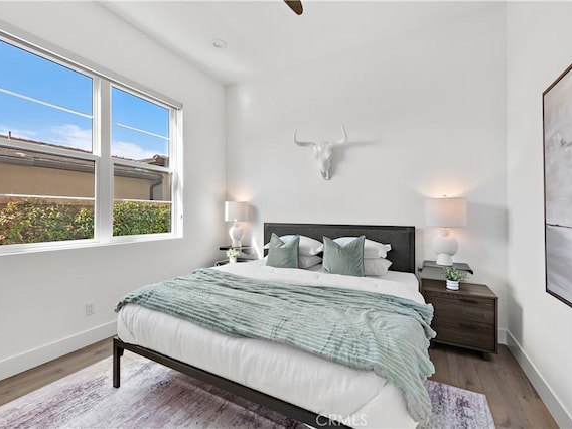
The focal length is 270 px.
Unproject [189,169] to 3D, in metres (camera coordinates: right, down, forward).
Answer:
(-1.32, -0.62, 3.72)

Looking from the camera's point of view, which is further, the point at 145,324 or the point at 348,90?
the point at 348,90

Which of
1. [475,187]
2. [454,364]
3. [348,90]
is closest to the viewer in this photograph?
[454,364]

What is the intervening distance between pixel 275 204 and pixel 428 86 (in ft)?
7.63

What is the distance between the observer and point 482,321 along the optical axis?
231 cm

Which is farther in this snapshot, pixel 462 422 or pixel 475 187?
pixel 475 187

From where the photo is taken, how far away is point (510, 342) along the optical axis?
2.52m

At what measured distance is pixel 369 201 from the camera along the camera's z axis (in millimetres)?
3258

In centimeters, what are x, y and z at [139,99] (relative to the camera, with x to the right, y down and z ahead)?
(-176, -138, 323)

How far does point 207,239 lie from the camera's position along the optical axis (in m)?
4.05

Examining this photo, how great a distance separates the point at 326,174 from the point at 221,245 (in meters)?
2.04

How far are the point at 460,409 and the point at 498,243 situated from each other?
1673mm

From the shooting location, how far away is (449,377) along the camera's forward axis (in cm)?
210

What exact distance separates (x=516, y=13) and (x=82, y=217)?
4.43 meters

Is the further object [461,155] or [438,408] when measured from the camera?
[461,155]

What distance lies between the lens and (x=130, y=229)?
3.12m

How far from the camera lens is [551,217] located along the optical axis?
172 centimetres

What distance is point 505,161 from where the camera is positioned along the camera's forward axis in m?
2.66

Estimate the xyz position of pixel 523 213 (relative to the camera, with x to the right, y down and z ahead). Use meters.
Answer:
(1.96, 0.00, 2.25)

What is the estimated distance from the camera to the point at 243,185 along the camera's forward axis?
164 inches

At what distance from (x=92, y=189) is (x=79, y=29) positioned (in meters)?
1.49

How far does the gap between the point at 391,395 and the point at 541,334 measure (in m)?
1.63

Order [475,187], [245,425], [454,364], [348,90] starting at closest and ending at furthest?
[245,425] → [454,364] → [475,187] → [348,90]
